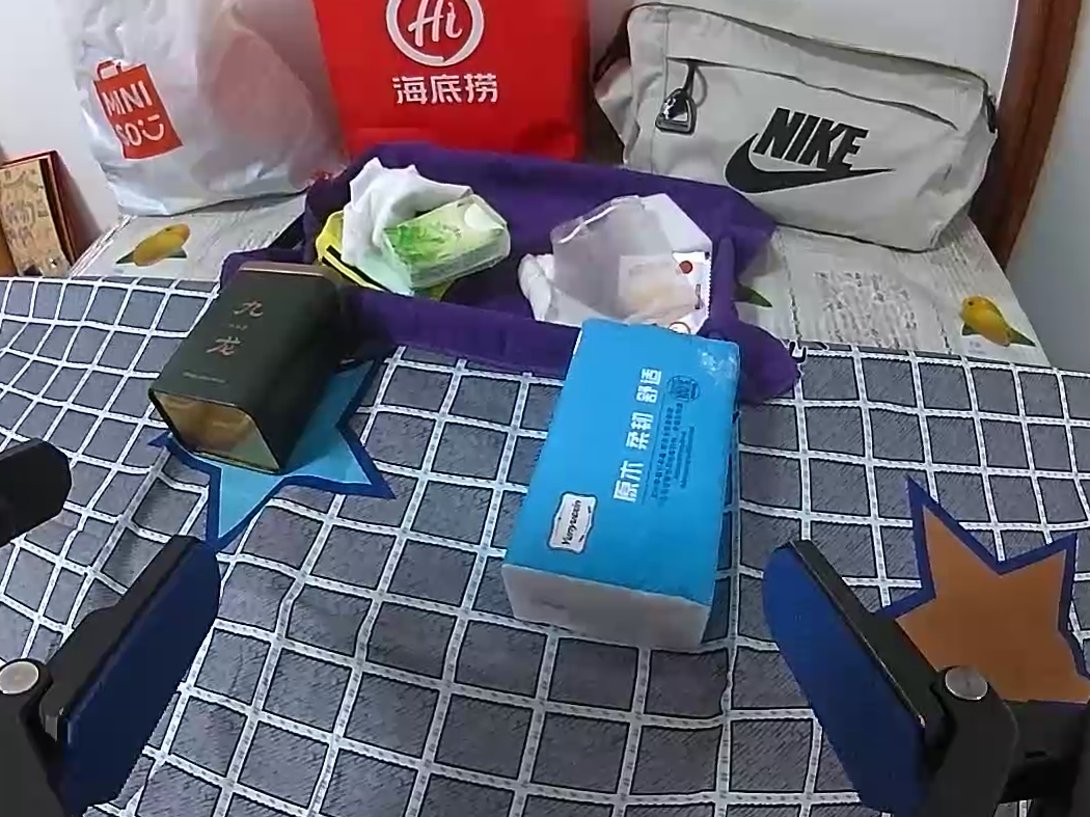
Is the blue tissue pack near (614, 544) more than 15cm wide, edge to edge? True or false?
false
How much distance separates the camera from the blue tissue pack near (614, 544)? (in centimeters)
24.8cm
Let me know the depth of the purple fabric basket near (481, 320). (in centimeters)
38.7cm
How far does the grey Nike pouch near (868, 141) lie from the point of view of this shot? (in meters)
0.434m
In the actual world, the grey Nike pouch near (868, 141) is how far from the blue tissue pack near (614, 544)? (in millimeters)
404mm
